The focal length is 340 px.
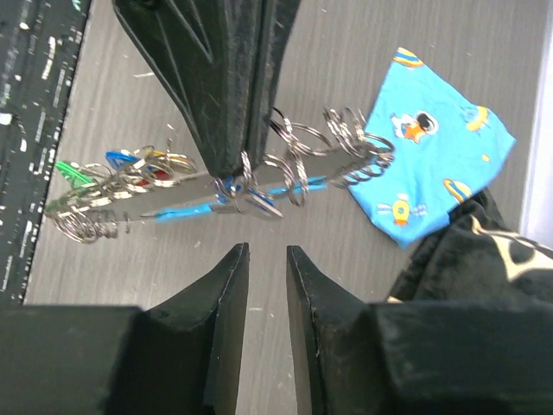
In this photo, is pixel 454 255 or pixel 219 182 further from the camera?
pixel 454 255

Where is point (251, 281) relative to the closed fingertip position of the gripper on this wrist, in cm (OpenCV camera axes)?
(-2.5, 7.4, 29.8)

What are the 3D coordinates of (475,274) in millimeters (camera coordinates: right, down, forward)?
(260, 81, 429)

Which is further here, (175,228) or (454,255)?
(454,255)

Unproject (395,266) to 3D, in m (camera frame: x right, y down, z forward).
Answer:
(0.185, 0.083, 0.507)

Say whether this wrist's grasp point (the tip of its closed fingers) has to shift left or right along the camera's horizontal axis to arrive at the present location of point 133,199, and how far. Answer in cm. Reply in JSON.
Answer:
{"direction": "left", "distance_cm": 5.8}

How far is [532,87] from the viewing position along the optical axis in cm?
59.0

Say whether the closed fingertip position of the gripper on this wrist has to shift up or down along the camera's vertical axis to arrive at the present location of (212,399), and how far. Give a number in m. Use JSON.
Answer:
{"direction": "down", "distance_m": 0.023}

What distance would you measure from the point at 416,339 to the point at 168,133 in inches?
16.88

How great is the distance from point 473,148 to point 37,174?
23.53 inches

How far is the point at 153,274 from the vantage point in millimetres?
414

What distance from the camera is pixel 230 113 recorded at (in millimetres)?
107

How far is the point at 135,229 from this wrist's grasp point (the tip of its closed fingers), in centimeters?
30.6

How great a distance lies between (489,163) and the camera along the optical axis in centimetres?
52.3

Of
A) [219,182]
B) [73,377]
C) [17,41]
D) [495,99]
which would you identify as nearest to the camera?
[73,377]

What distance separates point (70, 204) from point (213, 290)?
9.6 cm

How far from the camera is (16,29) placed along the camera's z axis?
1.235ft

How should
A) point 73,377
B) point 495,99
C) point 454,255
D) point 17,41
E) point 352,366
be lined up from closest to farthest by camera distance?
1. point 73,377
2. point 352,366
3. point 17,41
4. point 454,255
5. point 495,99

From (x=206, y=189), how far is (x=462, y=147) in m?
0.500

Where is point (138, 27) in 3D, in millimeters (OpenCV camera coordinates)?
(-48, -67, 122)

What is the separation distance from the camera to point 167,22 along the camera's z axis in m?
0.122

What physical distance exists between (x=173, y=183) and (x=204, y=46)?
5.4cm

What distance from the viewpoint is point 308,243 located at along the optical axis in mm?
470

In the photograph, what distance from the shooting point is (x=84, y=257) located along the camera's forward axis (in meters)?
0.393

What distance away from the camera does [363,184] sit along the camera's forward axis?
0.477 metres

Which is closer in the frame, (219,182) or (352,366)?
(352,366)

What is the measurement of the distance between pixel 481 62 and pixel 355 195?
0.332 meters
